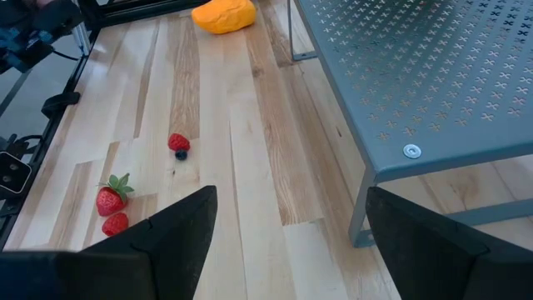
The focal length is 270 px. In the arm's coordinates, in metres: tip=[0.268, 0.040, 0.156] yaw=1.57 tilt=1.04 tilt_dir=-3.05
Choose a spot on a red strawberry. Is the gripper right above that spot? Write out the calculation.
Red strawberry: pixel (115, 224)
Going straight down, the gripper lands at: (307, 289)
Gap right in the image ≈ -0.196 m
Gap up in the image ≈ 0.064 m
Image right, in the arm's axes = (cos(yaw), sin(yaw)) = (cos(1.57), sin(1.57)) = (0.001, 1.000)
Image up, in the arm's axes = (-sin(yaw), cos(yaw)) = (-1.000, 0.001)
Move = gap right × image right + gap up × image up = -0.196 × (0.001, 1.000) + 0.064 × (-1.000, 0.001) = (-0.064, -0.196) m
Target = tip + move = (0.268, 0.040) + (-0.064, -0.196) = (0.204, -0.156) m
Distance to move = √((-0.064)² + (-0.196)²) = 0.206 m
Lined up (within 0.02 m)? 0.206 ≥ 0.02, so no
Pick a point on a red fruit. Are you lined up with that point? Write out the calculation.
Red fruit: pixel (178, 142)
Going straight down, the gripper lands at: (307, 289)
Gap right in the image ≈ -0.149 m
Gap up in the image ≈ 0.172 m
Image right, in the arm's axes = (cos(yaw), sin(yaw)) = (cos(1.57), sin(1.57)) = (0.001, 1.000)
Image up, in the arm's axes = (-sin(yaw), cos(yaw)) = (-1.000, 0.001)
Move = gap right × image right + gap up × image up = -0.149 × (0.001, 1.000) + 0.172 × (-1.000, 0.001) = (-0.172, -0.149) m
Target = tip + move = (0.268, 0.040) + (-0.172, -0.149) = (0.096, -0.109) m
Distance to move = √((-0.172)² + (-0.149)²) = 0.228 m
Lined up (within 0.02 m)? 0.228 ≥ 0.02, so no
